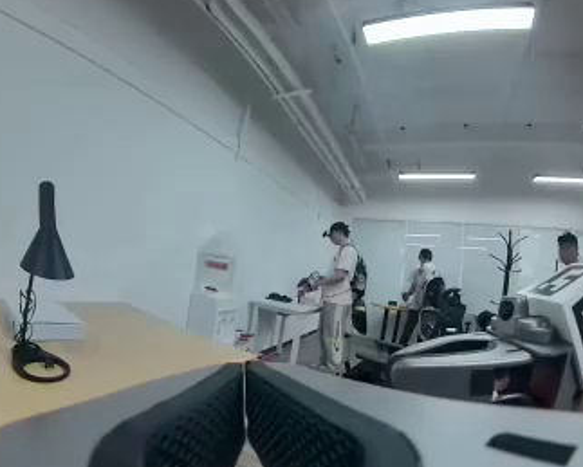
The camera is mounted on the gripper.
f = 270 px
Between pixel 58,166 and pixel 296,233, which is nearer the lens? Pixel 58,166.
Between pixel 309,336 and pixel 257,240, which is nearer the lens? Pixel 257,240.
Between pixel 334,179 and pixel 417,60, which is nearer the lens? Pixel 417,60.
